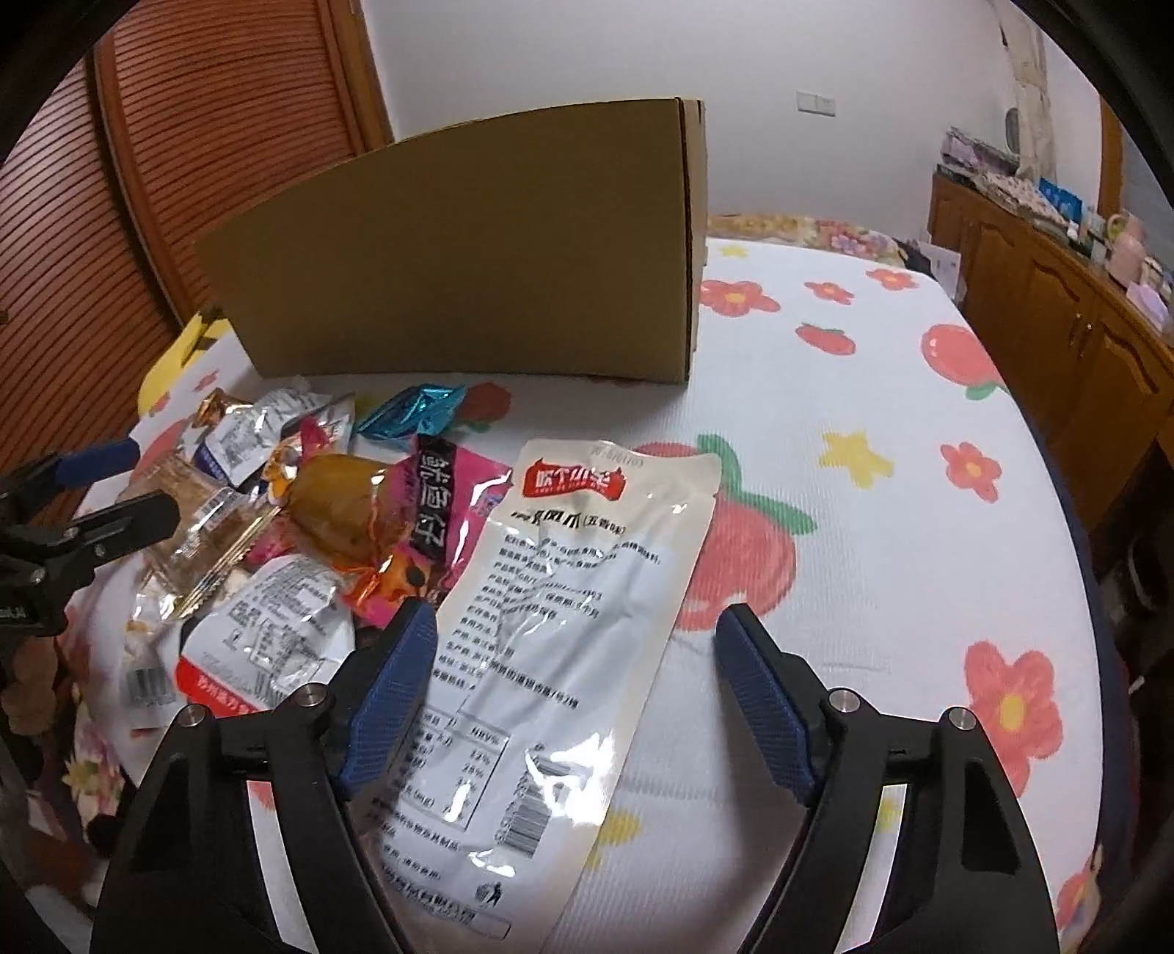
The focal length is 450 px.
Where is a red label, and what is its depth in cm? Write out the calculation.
Pixel: (544, 478)
Edge pixels: (525, 477), (625, 482)
Size in the image = √((625 − 525)² + (482 − 477)²) = 100 px
Real size ≈ 3.5 cm
Distance from the camera = focal length × real size / size in the image = 450 × 3.5 / 100 = 15.8 cm
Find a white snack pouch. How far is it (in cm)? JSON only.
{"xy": [483, 820], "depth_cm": 8.0}
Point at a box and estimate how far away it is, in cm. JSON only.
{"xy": [544, 240], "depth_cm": 15.3}
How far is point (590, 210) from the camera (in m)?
0.139
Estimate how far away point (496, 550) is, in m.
0.136
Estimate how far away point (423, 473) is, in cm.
14.9
